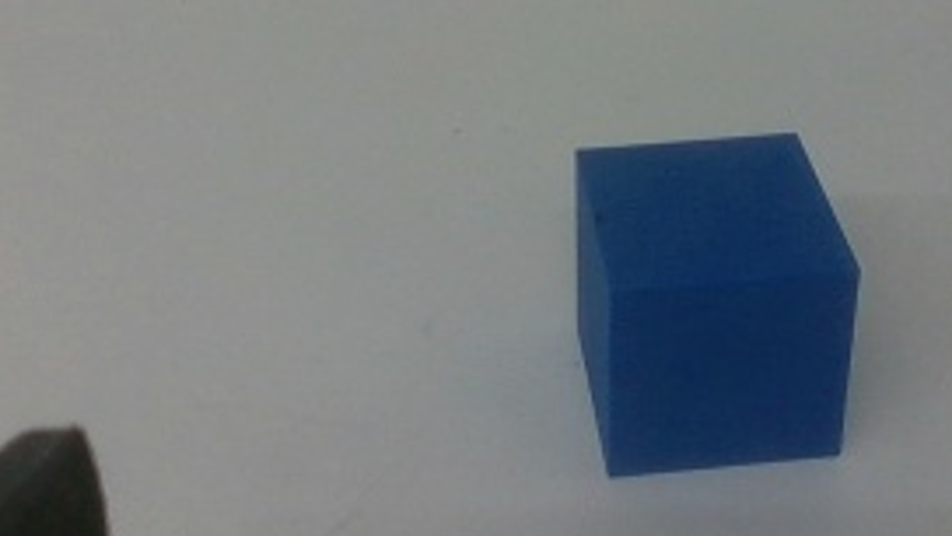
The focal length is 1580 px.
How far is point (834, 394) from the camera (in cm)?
32.7
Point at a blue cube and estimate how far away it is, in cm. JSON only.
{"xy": [712, 246], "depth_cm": 31.5}
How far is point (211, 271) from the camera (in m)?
0.402
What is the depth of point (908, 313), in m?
0.382
